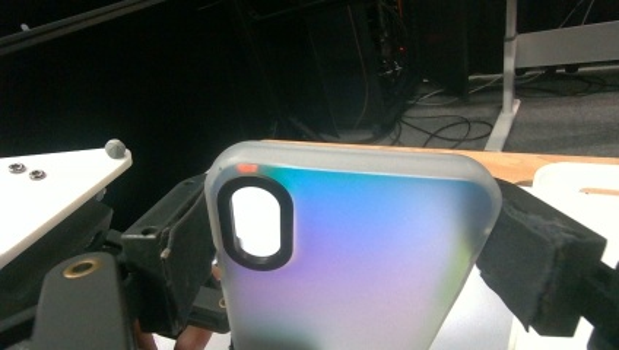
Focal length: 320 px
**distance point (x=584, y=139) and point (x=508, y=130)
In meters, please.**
0.277

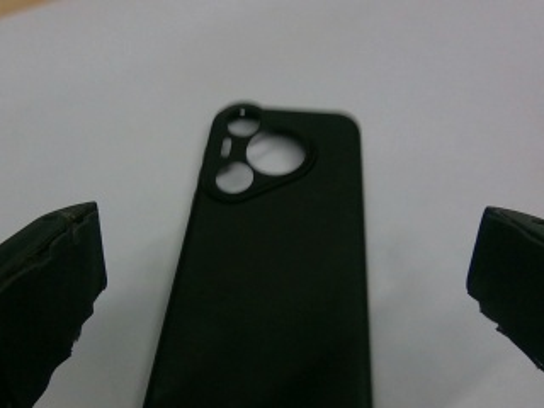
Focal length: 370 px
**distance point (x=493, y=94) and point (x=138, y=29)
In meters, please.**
0.229

